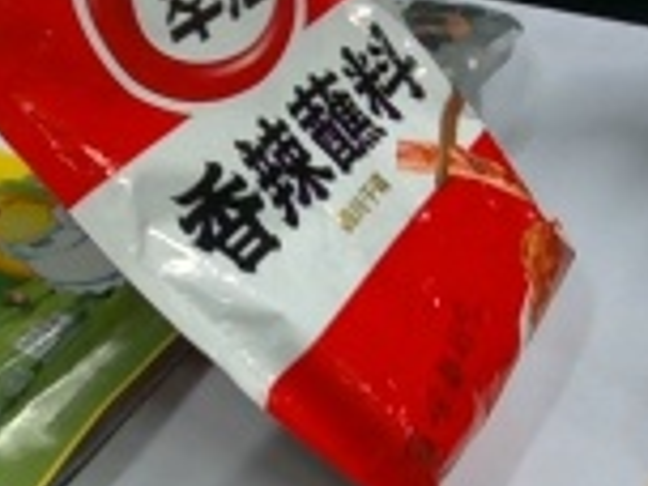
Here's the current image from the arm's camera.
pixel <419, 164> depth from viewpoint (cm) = 26.5
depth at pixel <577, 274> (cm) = 32.0
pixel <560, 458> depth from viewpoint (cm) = 24.9
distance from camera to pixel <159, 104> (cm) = 21.5
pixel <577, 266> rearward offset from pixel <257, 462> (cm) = 8.3
